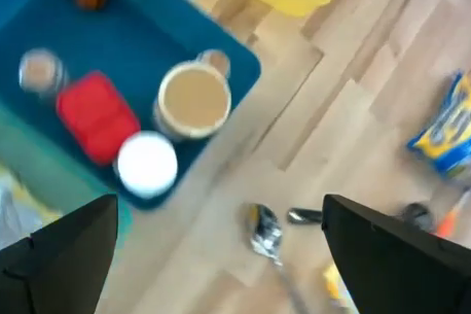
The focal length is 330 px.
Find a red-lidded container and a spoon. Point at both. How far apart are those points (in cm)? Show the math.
Red-lidded container: at (95, 113), depth ≈ 27.3 cm
Spoon: at (264, 227), depth ≈ 35.6 cm
Gap in the image plane ≈ 19.3 cm
Depth gap = 35.6 − 27.3 = 8.3 cm
Straight-line distance = √(gap in the image plane² + depth gap²) = √(19.3² + 8.3²) = 21.0 cm
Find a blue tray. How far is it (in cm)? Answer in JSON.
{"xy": [10, 12], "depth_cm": 34.5}
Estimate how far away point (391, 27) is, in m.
0.443
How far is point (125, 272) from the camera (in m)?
0.344
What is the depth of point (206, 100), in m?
0.267
